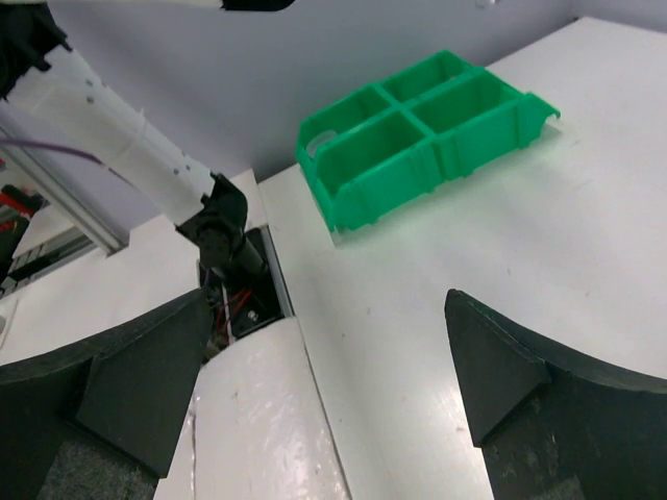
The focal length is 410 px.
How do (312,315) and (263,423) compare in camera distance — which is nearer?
(263,423)

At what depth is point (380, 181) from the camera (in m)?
0.531

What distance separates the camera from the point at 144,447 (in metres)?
0.100

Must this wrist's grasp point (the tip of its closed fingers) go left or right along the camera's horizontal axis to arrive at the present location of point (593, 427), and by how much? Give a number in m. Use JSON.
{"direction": "right", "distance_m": 0.044}

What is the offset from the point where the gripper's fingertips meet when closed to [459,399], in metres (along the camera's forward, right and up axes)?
(0.220, 0.112, -0.119)

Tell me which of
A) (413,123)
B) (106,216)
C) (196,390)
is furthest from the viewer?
(106,216)

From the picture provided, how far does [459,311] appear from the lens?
0.133 m

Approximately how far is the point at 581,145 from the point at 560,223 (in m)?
0.147

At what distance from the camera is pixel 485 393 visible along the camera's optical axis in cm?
10.8

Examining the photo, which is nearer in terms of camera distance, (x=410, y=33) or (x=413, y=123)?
(x=413, y=123)

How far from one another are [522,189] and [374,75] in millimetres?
384

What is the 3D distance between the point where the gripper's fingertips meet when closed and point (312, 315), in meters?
0.359

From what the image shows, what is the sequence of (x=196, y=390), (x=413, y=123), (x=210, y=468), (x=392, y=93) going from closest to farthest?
(x=210, y=468) < (x=196, y=390) < (x=413, y=123) < (x=392, y=93)

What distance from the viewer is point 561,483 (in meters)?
0.073

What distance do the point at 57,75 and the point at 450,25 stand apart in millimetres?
657

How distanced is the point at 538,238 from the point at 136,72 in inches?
25.09

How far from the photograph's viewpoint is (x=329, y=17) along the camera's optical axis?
679 mm

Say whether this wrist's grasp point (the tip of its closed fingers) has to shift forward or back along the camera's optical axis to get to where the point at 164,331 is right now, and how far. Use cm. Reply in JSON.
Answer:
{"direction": "back", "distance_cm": 3.8}

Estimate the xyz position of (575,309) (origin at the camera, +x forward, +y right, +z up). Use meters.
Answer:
(0.385, 0.222, -0.060)

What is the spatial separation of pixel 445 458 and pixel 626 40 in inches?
28.22

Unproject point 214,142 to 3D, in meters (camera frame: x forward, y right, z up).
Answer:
(0.746, -0.235, 0.192)

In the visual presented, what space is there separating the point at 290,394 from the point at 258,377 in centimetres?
4.9

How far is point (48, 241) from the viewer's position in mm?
943

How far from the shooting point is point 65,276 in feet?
2.582

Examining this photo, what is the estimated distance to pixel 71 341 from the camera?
637mm

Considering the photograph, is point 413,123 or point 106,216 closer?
point 413,123

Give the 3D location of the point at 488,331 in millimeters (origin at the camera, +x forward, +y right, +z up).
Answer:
(106, 38, -22)
